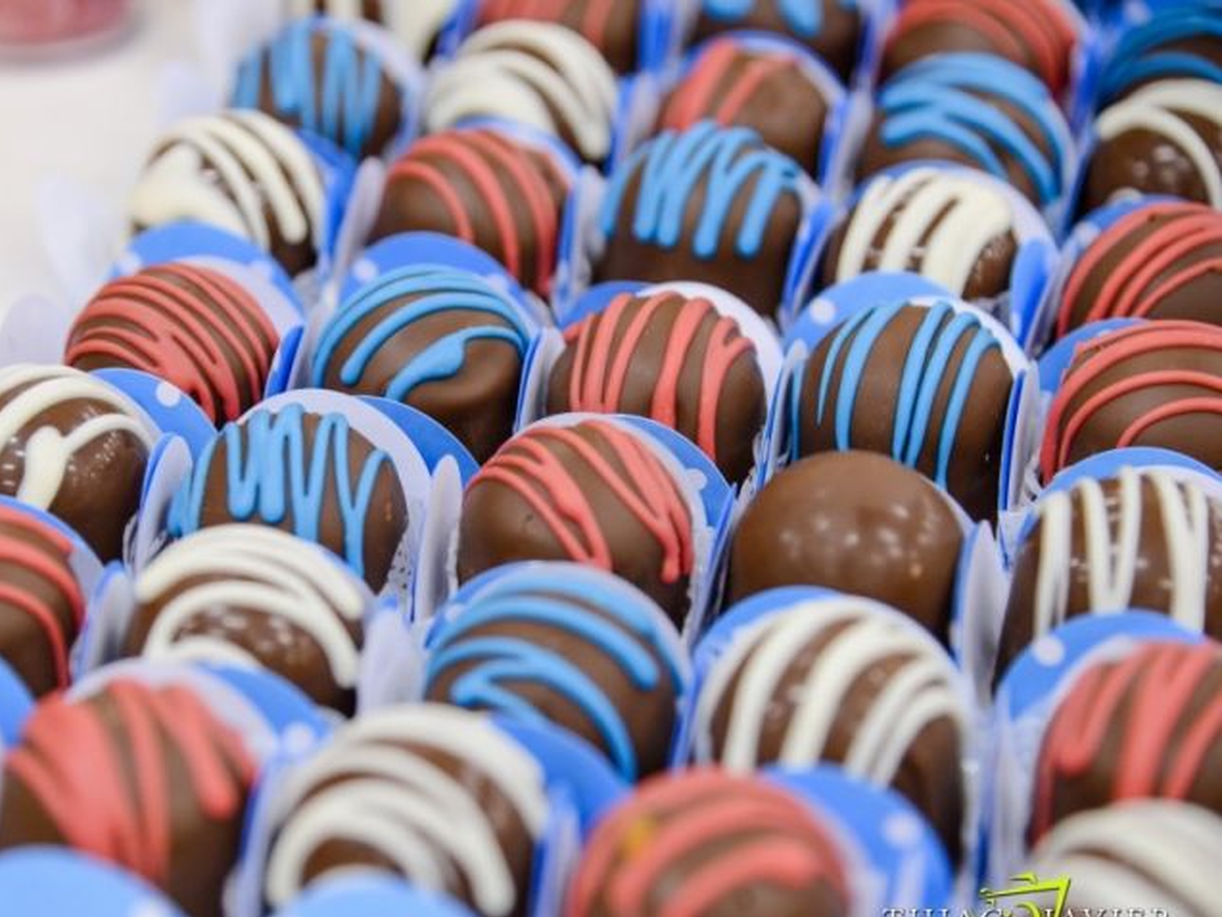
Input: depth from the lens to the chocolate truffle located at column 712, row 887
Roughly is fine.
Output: 32 cm
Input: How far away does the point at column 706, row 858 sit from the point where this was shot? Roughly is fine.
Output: 33 cm
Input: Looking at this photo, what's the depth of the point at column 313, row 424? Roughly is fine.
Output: 41 cm
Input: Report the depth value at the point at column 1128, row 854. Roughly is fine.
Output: 33 cm
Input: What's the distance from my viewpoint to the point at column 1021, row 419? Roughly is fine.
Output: 43 cm
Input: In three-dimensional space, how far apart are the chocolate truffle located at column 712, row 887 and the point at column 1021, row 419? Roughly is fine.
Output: 13 cm
